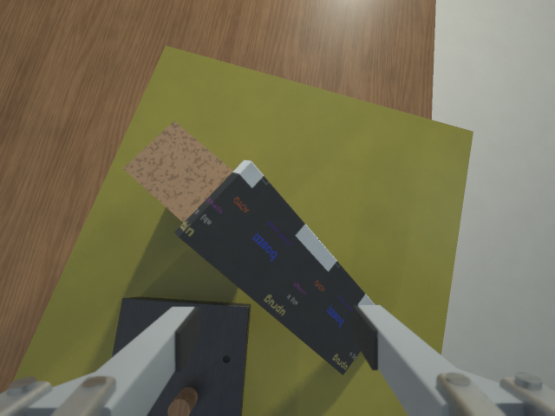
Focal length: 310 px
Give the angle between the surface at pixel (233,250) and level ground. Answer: 36 deg.
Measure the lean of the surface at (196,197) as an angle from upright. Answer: 90 deg.
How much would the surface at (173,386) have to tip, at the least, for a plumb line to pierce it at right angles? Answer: 0 deg.
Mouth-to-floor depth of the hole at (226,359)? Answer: 0.7 cm.
